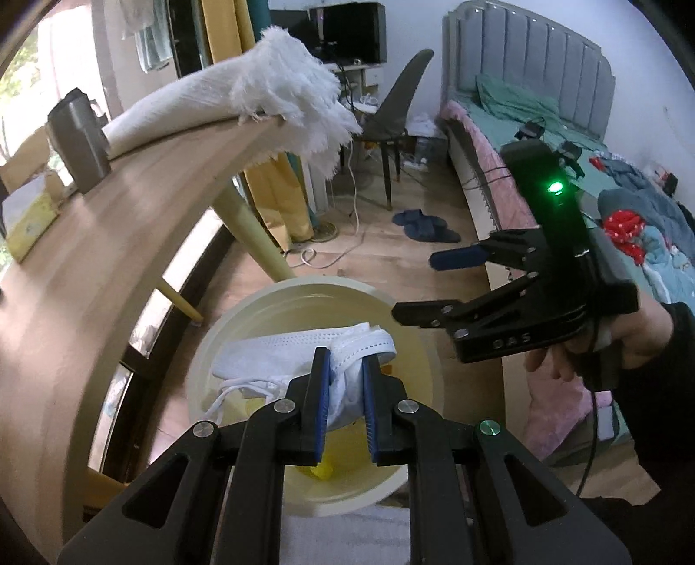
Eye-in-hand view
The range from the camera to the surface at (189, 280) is 38in.
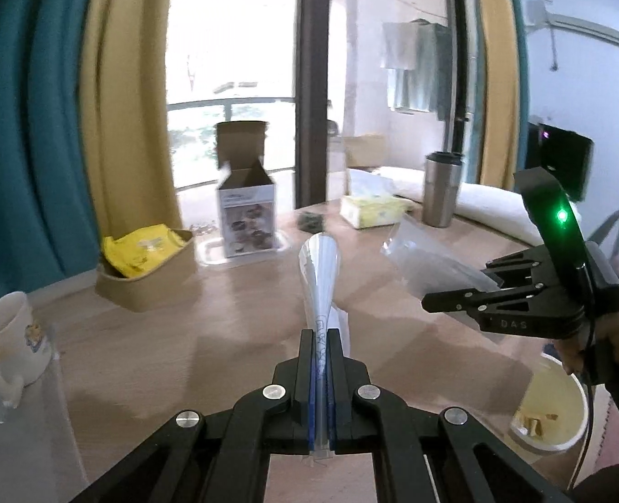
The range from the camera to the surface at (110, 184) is 15in.
